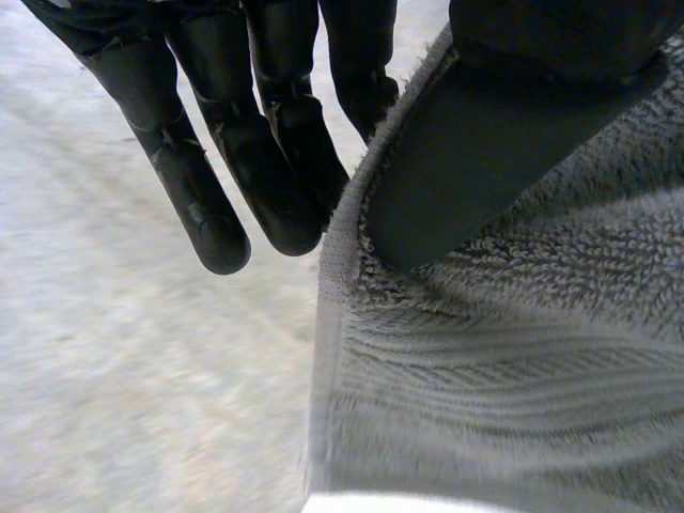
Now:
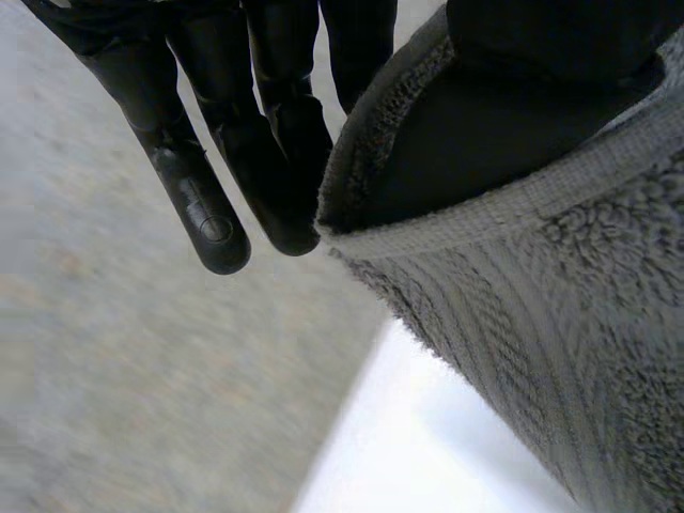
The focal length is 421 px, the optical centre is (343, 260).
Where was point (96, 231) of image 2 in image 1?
out of view
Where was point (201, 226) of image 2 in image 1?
moved
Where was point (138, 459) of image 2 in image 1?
out of view
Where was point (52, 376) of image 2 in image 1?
out of view
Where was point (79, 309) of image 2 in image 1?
out of view
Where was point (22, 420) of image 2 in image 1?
out of view
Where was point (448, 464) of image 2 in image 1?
out of view
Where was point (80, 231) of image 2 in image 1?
out of view
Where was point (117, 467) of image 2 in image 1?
out of view
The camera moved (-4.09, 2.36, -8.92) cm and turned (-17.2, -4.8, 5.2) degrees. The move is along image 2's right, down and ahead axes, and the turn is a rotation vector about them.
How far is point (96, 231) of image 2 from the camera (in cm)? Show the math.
Same point in image 1: out of view, so can't triangulate
Depth by eye ≈ 51.2 cm
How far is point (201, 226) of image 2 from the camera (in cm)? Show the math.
Same point in image 1: it moved, so can't triangulate
Depth by eye ≈ 12.1 cm
